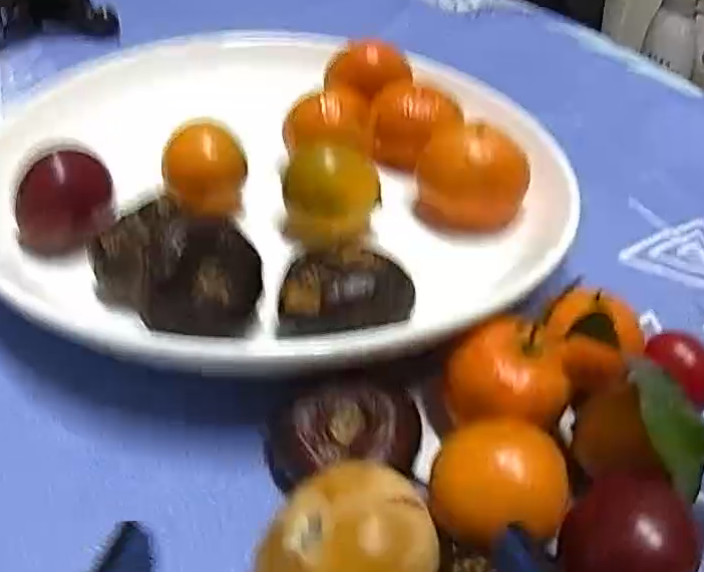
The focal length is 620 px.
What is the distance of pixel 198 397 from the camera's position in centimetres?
18.4

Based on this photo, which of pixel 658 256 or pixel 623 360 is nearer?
pixel 623 360

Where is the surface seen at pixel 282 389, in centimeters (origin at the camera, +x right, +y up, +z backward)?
(-2.2, -3.2, -18.8)

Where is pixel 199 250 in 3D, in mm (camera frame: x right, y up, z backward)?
(-44, 11, -175)

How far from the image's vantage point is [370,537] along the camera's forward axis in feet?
0.387

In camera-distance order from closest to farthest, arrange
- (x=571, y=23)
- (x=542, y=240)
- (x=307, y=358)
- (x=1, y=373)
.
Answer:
(x=307, y=358)
(x=1, y=373)
(x=542, y=240)
(x=571, y=23)

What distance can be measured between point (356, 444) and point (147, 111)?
0.754 feet

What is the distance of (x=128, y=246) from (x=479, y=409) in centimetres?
11.8

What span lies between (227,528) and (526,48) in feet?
1.506

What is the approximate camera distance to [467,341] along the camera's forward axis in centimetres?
17.5

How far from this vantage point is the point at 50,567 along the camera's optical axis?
0.135 meters

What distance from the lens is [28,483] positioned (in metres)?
0.153

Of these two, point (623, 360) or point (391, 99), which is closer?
point (623, 360)

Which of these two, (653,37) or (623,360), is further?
(653,37)

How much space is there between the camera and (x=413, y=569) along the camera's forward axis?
118 mm

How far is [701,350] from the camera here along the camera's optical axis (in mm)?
189

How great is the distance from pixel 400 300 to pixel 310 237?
0.059 metres

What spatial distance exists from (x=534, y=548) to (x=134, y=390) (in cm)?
13.1

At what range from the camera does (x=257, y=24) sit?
1.592ft

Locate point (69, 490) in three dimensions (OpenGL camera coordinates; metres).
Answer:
(-0.080, -0.055, -0.153)

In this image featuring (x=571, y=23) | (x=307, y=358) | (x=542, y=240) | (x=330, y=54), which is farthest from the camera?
(x=571, y=23)

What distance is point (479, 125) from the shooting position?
24.5 cm

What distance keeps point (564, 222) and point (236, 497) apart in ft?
0.496
